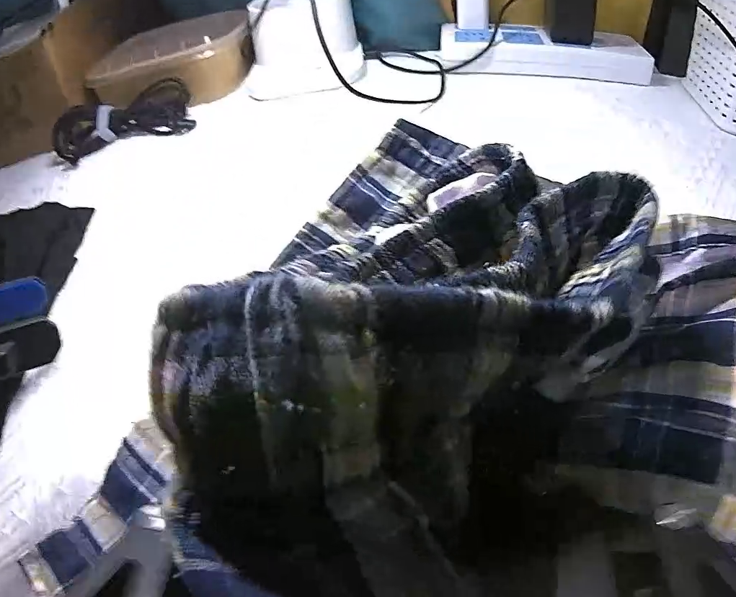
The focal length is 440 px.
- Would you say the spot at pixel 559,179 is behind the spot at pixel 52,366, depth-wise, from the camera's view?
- yes
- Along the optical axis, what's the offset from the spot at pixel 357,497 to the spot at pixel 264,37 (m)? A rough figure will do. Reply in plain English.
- Approximately 0.25m.
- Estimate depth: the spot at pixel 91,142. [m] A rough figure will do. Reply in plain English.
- 0.33m, roughly.
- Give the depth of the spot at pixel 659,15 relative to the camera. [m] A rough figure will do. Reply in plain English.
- About 0.26m.
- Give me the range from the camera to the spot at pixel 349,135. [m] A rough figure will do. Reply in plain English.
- That's 0.29m.
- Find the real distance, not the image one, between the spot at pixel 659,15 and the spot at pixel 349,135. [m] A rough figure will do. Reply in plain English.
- Close to 0.29m.
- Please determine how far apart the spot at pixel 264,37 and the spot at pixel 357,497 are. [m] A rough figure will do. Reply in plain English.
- About 0.37m, straight-line.
